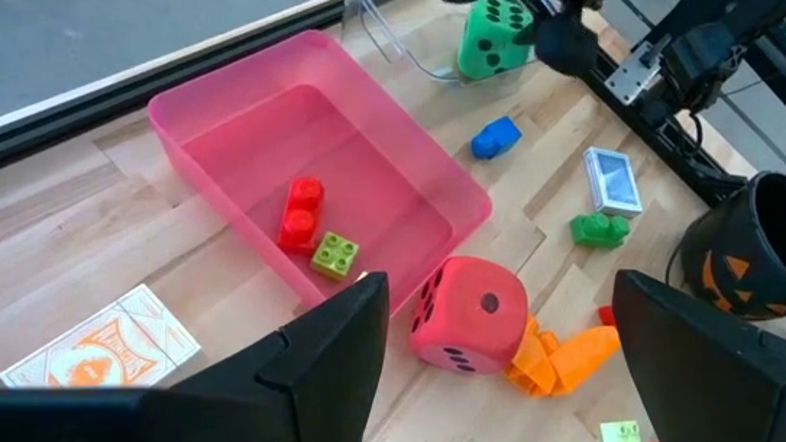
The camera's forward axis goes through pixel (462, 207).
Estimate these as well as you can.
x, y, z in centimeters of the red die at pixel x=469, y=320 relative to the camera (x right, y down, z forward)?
(0.6, 9.1, 37.7)

